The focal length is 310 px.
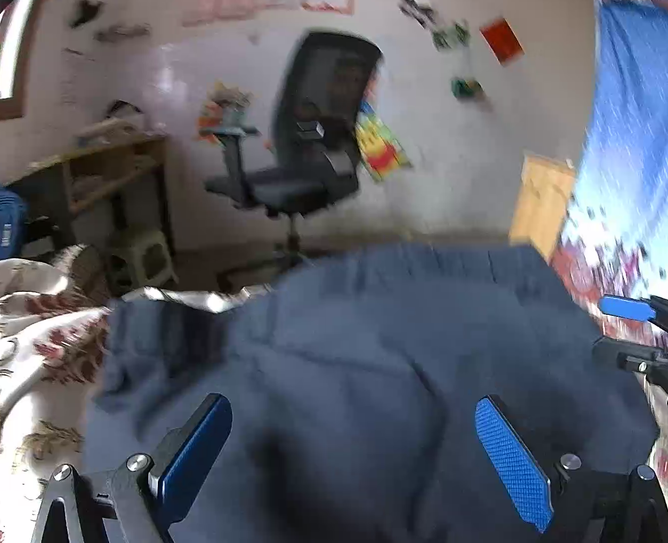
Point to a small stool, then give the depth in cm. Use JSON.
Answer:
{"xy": [144, 263], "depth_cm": 121.0}

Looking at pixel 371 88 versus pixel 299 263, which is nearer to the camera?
pixel 299 263

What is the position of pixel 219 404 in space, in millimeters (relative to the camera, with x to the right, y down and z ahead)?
(-44, 48, 102)

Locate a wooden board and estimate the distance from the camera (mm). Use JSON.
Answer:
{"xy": [539, 203], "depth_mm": 1225}

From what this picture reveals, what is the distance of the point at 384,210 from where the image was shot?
201.3 centimetres

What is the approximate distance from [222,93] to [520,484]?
1876 millimetres

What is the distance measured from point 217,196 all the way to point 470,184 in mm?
1745

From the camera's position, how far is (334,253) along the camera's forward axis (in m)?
1.477

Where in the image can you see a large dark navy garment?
(359,343)

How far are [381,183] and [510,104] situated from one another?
128.2cm

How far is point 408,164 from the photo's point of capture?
1.908m

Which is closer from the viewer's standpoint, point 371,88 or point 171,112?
point 171,112

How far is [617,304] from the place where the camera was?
0.190m

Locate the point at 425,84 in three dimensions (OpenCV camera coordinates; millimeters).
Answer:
(558, -1234, 1677)

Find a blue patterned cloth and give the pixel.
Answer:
[660, 138]

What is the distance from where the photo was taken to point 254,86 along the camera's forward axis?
1.472 m

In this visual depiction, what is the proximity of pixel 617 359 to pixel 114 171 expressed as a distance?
1262 millimetres

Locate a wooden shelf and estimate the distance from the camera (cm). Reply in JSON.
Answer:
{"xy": [108, 173], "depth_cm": 80.2}

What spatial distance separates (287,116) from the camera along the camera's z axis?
801 millimetres

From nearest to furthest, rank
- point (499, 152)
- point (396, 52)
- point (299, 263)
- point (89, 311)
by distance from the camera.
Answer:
1. point (89, 311)
2. point (299, 263)
3. point (396, 52)
4. point (499, 152)

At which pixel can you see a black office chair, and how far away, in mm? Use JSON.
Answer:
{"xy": [309, 163], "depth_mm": 908}

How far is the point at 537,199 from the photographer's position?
1.230 meters

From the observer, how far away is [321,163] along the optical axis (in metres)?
0.934
